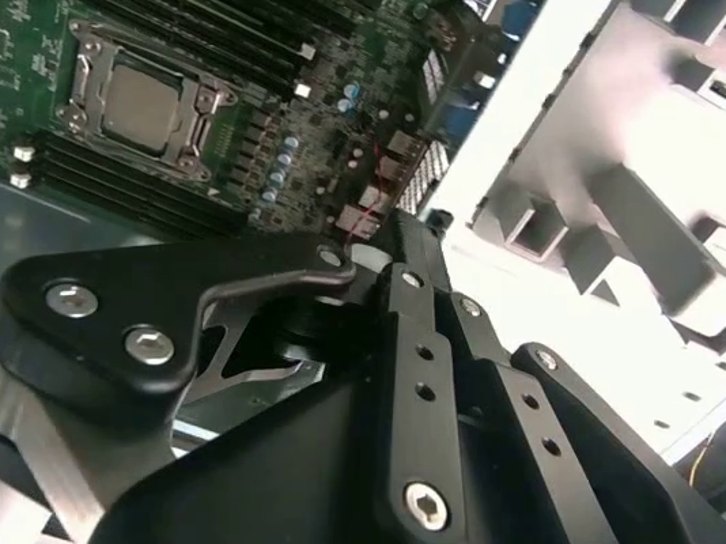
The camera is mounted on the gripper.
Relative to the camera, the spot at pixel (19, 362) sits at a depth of 7.1 cm.
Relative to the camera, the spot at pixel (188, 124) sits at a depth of 33.4 cm.
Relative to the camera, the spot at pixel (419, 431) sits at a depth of 7.7 cm.
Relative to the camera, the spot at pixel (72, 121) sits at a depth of 33.7 cm.
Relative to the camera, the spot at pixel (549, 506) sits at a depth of 7.3 cm.
